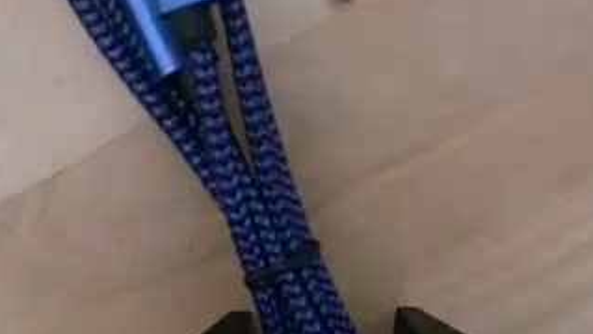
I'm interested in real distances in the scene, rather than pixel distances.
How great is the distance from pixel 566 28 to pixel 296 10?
0.048m

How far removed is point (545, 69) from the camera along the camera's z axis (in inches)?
4.37

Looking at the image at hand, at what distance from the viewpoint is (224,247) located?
0.105 metres

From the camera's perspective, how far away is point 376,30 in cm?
10.8

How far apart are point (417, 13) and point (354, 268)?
0.046m

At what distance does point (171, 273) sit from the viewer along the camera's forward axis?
104 millimetres

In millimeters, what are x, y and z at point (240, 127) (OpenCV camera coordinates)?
(-10, -7, 103)

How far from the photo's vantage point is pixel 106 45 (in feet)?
0.310

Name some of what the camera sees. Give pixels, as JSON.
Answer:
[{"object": "purple-blue braided USB-C cable", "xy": [259, 201]}]

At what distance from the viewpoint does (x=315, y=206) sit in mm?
107

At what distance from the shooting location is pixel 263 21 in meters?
0.106

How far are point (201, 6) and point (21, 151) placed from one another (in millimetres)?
40

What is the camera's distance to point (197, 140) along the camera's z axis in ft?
0.316

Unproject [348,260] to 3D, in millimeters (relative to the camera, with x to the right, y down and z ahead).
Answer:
(9, 17, 107)

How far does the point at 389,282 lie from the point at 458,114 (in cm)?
3.2
